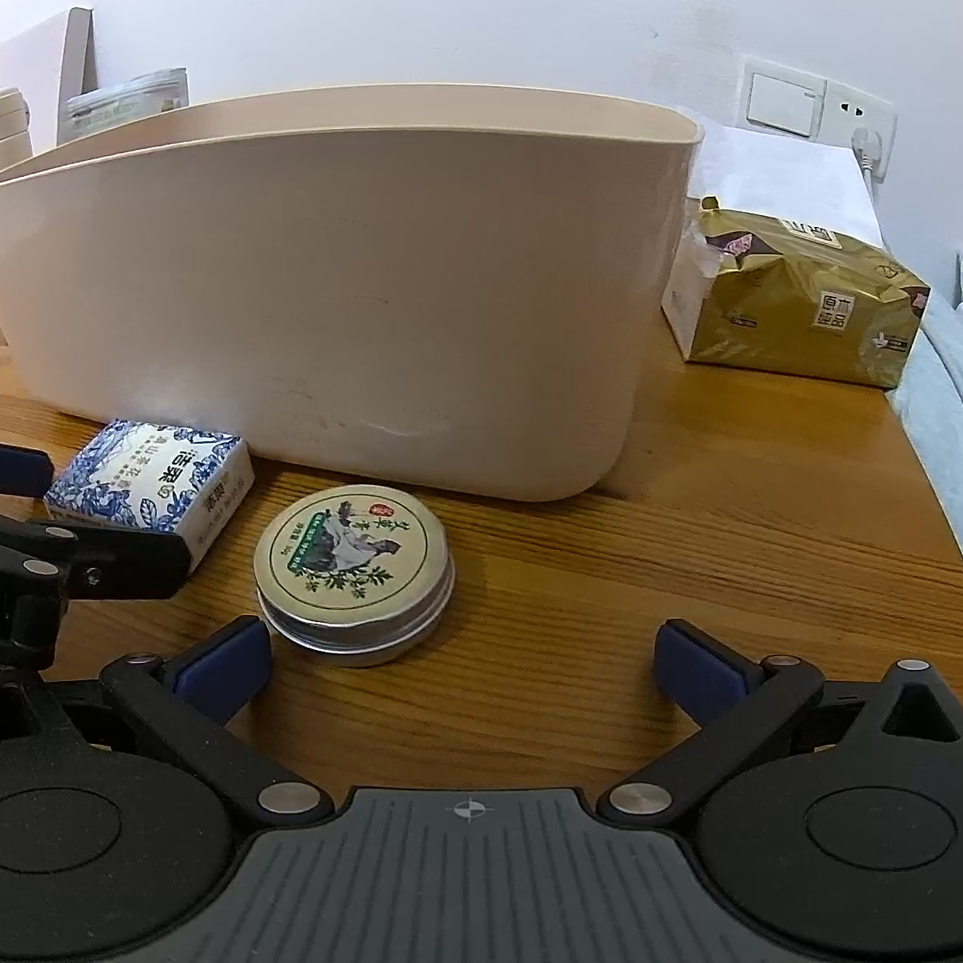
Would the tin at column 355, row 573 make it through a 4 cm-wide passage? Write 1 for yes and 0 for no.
0

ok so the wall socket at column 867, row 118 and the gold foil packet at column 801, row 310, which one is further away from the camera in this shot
the wall socket

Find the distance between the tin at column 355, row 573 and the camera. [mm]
Close to 147 mm.

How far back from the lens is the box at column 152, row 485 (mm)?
Close to 167 mm.

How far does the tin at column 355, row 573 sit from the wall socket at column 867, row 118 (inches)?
They're about 25.1 in apart.

